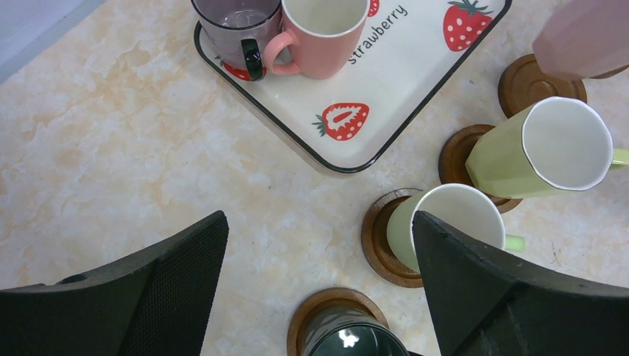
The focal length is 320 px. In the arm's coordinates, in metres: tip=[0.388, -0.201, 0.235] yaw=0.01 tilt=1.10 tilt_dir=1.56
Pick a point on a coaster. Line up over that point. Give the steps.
Coaster: pixel (459, 144)
Going straight down, the gripper lands at: (311, 238)
Offset right in the picture: about 0.175 m
Offset up in the picture: about 0.110 m
Picture right, in the arm's axes = (cos(yaw), sin(yaw)) = (cos(0.01), sin(0.01)) = (1.000, 0.010)
Picture up, in the arm's axes = (-sin(yaw), cos(yaw)) = (-0.010, 1.000)
Move = offset right * picture right + offset up * picture up = 0.175 * (1.000, 0.010) + 0.110 * (-0.010, 1.000) = (0.174, 0.112) m
Target = tip + move = (0.388, -0.201) + (0.174, 0.112) = (0.562, -0.089) m
Length of the move = sqrt(0.174^2 + 0.112^2) = 0.207 m
Lined up to begin with (within 0.02 m)? 0.207 >= 0.02, so no
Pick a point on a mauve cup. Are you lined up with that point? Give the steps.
Mauve cup: pixel (250, 15)
Going straight down, the gripper lands at: (311, 238)
Offset right in the picture: about -0.076 m
Offset up in the picture: about 0.264 m
Picture right, in the arm's axes = (cos(yaw), sin(yaw)) = (cos(0.01), sin(0.01)) = (1.000, 0.010)
Picture up, in the arm's axes = (-sin(yaw), cos(yaw)) = (-0.010, 1.000)
Move = offset right * picture right + offset up * picture up = -0.076 * (1.000, 0.010) + 0.264 * (-0.010, 1.000) = (-0.079, 0.263) m
Target = tip + move = (0.388, -0.201) + (-0.079, 0.263) = (0.309, 0.062) m
Length of the move = sqrt((-0.079)^2 + 0.263^2) = 0.275 m
Lined up (within 0.02 m)? 0.275 >= 0.02, so no
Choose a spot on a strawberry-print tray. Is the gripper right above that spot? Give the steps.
Strawberry-print tray: pixel (343, 114)
Going straight down, the gripper lands at: (311, 238)
Offset right in the picture: about 0.037 m
Offset up in the picture: about 0.146 m
Picture right, in the arm's axes = (cos(yaw), sin(yaw)) = (cos(0.01), sin(0.01)) = (1.000, 0.010)
Picture up, in the arm's axes = (-sin(yaw), cos(yaw)) = (-0.010, 1.000)
Move = offset right * picture right + offset up * picture up = 0.037 * (1.000, 0.010) + 0.146 * (-0.010, 1.000) = (0.036, 0.146) m
Target = tip + move = (0.388, -0.201) + (0.036, 0.146) = (0.424, -0.055) m
Length of the move = sqrt(0.036^2 + 0.146^2) = 0.150 m
Lined up (within 0.02 m)? 0.150 >= 0.02, so no
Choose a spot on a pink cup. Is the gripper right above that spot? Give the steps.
Pink cup: pixel (324, 22)
Going straight down, the gripper lands at: (311, 238)
Offset right in the picture: about 0.010 m
Offset up in the picture: about 0.220 m
Picture right, in the arm's axes = (cos(yaw), sin(yaw)) = (cos(0.01), sin(0.01)) = (1.000, 0.010)
Picture up, in the arm's axes = (-sin(yaw), cos(yaw)) = (-0.010, 1.000)
Move = offset right * picture right + offset up * picture up = 0.010 * (1.000, 0.010) + 0.220 * (-0.010, 1.000) = (0.008, 0.220) m
Target = tip + move = (0.388, -0.201) + (0.008, 0.220) = (0.396, 0.019) m
Length of the move = sqrt(0.008^2 + 0.220^2) = 0.220 m
Lined up (within 0.02 m)? 0.220 >= 0.02, so no
